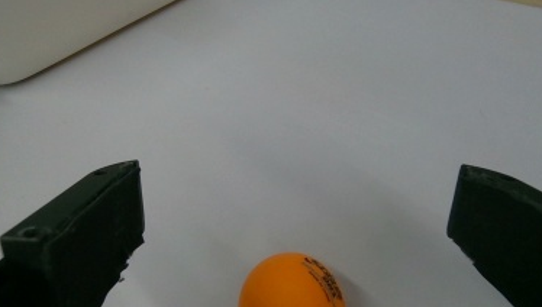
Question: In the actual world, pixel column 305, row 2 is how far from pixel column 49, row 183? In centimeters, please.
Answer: 26.5

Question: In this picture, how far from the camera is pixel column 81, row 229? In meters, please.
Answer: 0.062

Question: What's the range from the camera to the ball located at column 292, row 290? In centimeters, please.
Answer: 10.9

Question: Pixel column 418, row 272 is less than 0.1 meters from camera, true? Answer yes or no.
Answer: No.

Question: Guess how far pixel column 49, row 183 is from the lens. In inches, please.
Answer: 7.5

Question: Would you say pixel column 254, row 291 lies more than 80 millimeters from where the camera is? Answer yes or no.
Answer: Yes.

